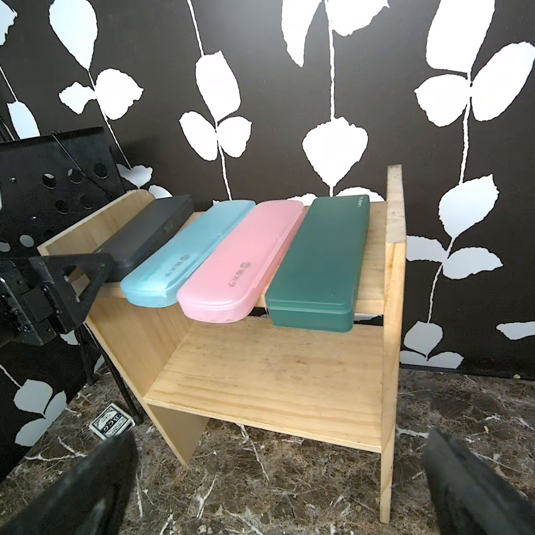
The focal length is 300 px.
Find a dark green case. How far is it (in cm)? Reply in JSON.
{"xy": [311, 296], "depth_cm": 23.0}
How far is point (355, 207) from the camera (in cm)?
33.8
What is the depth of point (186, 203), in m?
0.471
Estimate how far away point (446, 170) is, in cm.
48.4
